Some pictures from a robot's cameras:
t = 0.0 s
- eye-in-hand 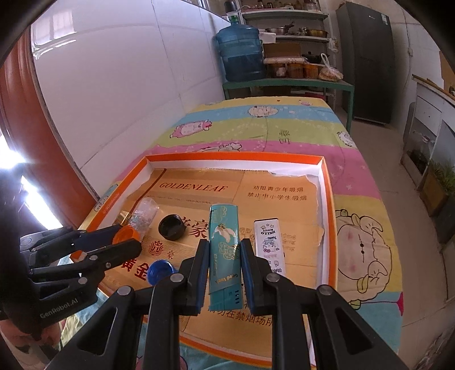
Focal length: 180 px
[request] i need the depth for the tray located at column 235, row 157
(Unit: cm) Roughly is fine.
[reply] 25 cm
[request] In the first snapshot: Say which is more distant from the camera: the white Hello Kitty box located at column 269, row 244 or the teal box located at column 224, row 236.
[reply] the white Hello Kitty box
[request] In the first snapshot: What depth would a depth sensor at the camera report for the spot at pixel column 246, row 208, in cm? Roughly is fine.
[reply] 20 cm
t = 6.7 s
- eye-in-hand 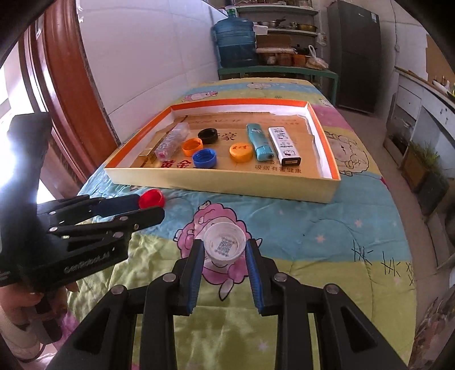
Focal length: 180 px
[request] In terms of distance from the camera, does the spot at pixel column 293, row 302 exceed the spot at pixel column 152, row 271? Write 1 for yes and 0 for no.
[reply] 0
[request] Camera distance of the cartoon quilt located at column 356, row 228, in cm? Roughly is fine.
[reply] 14 cm
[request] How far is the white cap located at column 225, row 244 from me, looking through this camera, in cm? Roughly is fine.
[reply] 13 cm
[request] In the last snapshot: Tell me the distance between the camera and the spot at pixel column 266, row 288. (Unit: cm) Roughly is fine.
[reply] 7 cm
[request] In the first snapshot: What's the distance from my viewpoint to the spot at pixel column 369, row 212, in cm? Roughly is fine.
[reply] 16 cm
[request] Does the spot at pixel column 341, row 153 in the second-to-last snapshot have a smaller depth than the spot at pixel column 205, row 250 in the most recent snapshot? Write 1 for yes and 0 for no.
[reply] 0
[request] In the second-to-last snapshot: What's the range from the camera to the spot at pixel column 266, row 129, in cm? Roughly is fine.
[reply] 35 cm
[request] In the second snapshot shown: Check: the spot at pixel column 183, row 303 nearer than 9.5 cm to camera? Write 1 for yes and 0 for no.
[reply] 1
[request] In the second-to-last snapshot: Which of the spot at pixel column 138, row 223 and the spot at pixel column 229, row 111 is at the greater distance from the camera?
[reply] the spot at pixel column 229, row 111
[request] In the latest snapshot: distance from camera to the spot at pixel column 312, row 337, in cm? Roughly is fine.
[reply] 8 cm
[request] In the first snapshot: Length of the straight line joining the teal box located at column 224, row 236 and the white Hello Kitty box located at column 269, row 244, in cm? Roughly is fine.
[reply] 5 cm
